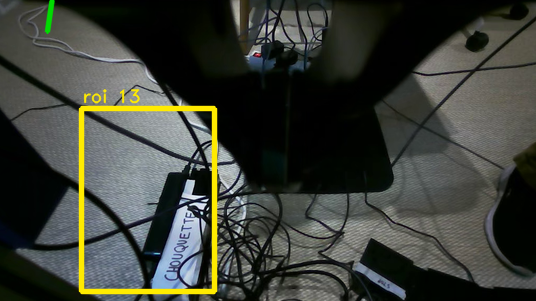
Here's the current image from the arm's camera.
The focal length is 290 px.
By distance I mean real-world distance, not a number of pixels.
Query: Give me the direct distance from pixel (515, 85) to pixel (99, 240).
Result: That's roughly 128.2 cm.
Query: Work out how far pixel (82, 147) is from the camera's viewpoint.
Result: Approximately 76.0 cm.
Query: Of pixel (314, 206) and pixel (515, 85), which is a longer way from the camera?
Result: That's pixel (515, 85).
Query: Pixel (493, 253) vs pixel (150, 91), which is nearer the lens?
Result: Looks like pixel (493, 253).
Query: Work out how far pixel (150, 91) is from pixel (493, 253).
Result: Somewhere around 100.4 cm.
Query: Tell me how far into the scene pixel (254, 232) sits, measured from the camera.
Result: The depth is 59.1 cm.
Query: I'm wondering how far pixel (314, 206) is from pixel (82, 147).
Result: Roughly 62.0 cm in a straight line.
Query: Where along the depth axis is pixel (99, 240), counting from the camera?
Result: Its depth is about 58.9 cm.
